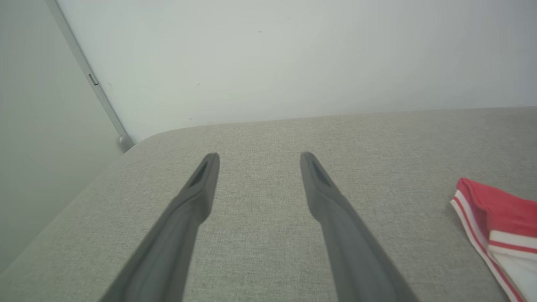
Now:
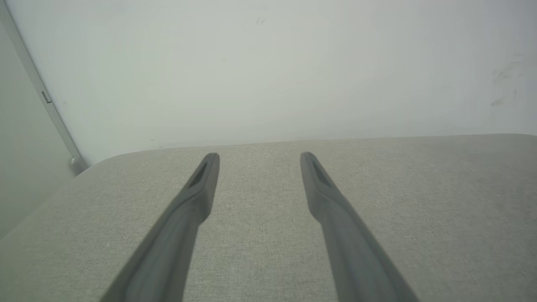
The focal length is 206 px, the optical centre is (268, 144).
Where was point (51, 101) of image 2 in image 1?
[98, 83]
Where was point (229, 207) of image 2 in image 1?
[277, 182]
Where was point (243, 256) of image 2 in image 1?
[297, 233]
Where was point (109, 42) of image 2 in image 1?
[146, 20]
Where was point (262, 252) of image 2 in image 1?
[318, 230]
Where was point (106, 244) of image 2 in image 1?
[158, 214]
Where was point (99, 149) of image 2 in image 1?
[143, 128]
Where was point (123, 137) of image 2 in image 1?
[164, 116]
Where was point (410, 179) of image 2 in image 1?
[486, 156]
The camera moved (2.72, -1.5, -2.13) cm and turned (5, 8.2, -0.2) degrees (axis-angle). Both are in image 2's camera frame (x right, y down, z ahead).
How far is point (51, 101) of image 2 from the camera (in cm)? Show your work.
Match in image 1: (98, 83)
Lens distortion: too large to triangulate
Depth ≈ 61.2 cm
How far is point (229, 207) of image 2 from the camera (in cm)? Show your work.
Match in image 1: (277, 182)
Lens distortion: small
With the camera's turn undone = (277, 182) rotated by (-5, -8.2, 0.2) degrees = (247, 201)
Parallax in x = 247 - 229 = 18 px
Pixels from centre = 247 - 268 = -21 px
Depth = (focal length * move right - pixels from centre * move ahead) / parallax = (206 * 2.72 - (-21) * (-2.13)) / 18 = (560.32 - 44.73) / 18 = 515.59 / 18 = 28.6 cm
